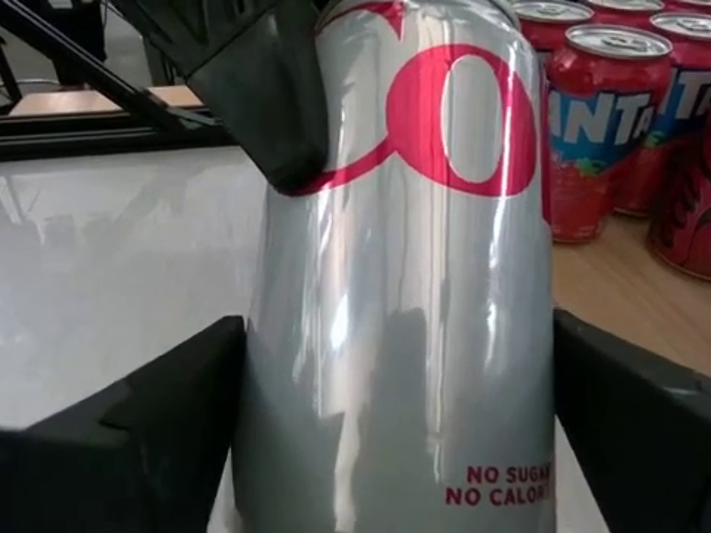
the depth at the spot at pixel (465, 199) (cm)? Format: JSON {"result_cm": 8.7}
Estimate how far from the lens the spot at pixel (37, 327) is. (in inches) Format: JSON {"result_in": 12.4}
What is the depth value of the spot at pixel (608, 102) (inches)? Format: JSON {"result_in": 9.9}
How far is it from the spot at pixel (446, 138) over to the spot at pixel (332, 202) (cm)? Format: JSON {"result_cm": 2.4}
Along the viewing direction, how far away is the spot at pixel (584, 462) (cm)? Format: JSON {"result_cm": 9.2}
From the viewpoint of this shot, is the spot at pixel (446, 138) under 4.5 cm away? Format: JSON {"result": false}
